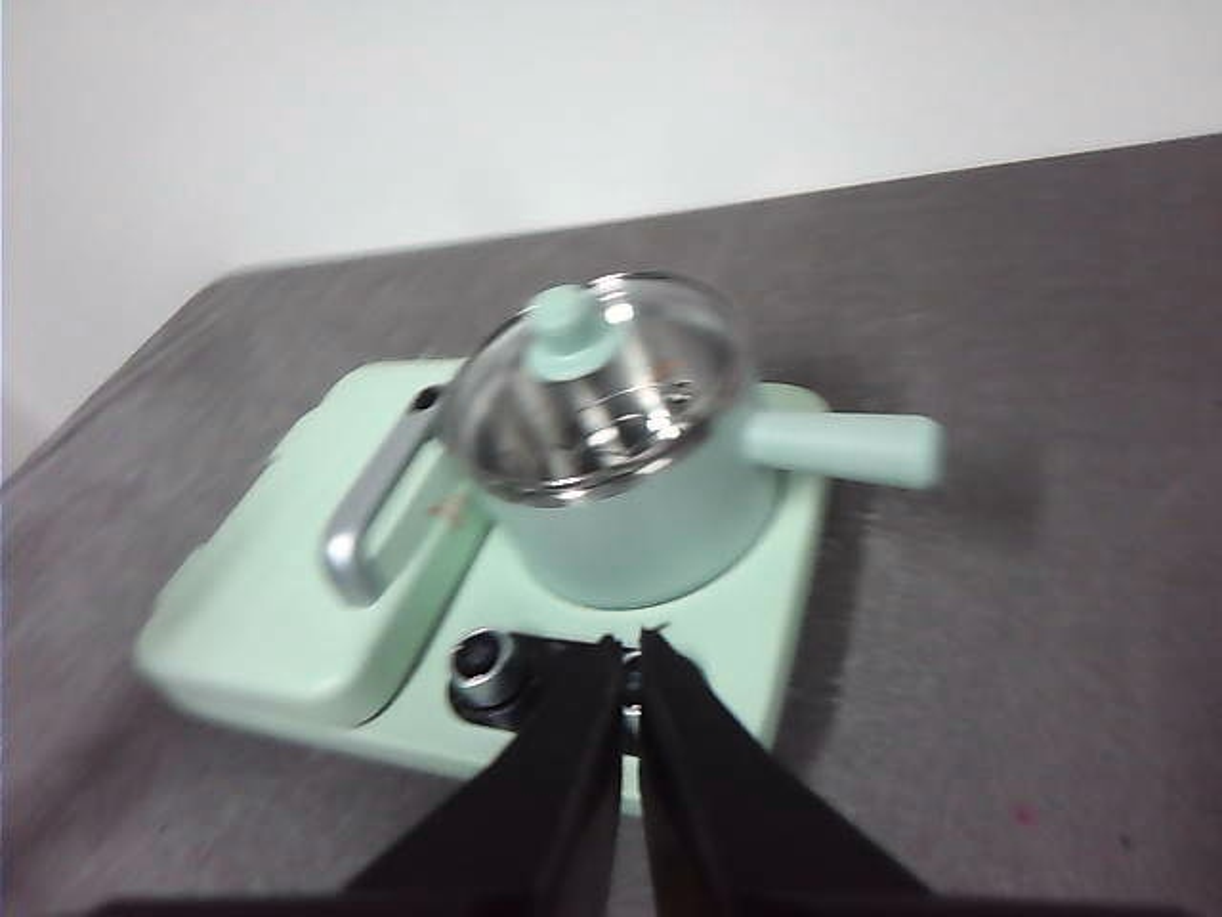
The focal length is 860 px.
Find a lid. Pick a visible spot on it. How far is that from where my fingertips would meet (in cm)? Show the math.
Where the fingertips would meet: at (633, 662), depth ≈ 12.3 cm
Lid: at (604, 381), depth ≈ 40.7 cm
Ahead = object depth − fingertip depth = 40.7 − 12.3 = 28.4 cm
Right of the fingertips ≈ -1.1 cm
Down from the fingertips ≈ -6.5 cm
Total distance = √(ahead² + right² + down²) = √(28.4² + (-1.1)² + (-6.5)²) = 29.2 cm
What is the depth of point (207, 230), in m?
1.035
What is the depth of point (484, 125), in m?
0.823
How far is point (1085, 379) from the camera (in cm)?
51.3
